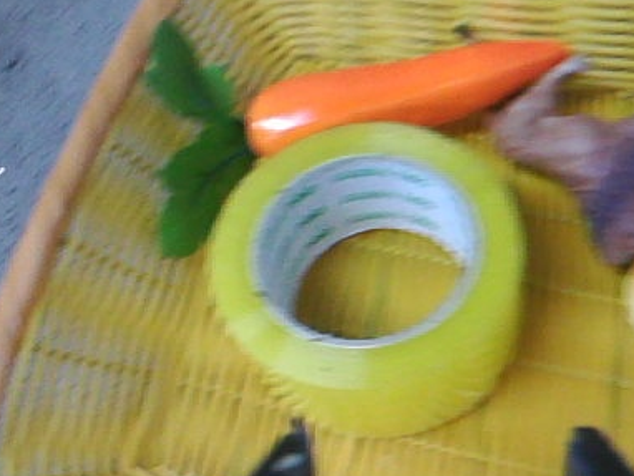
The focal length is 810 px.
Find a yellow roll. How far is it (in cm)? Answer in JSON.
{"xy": [349, 181], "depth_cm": 31.8}
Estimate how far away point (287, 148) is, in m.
0.313
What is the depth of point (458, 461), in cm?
29.2
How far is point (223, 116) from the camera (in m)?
0.342
